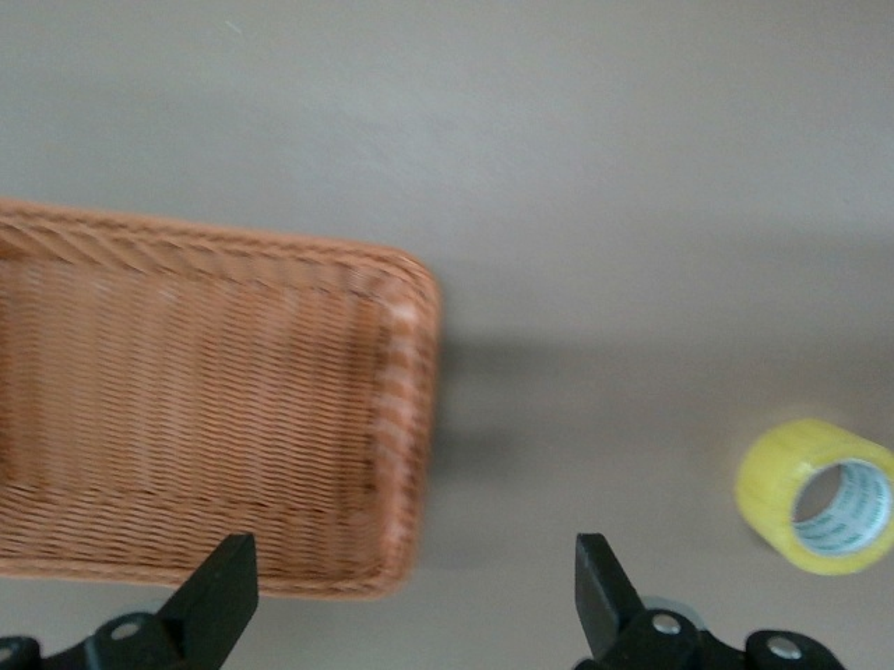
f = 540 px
> Please give the three-axis offset from the jaws to the brown basket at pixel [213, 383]. Answer in a sentence.
Shift 6.5 inches to the left, 0.4 inches up and 9.3 inches forward.
> Checking alignment with the tape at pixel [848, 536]: does the arm go left or right? Tell me briefly.
Should be right.
> Compute the distance along the gripper's forward axis from the finger tips to the tape. Tell me briefly.
Approximately 9.8 inches.
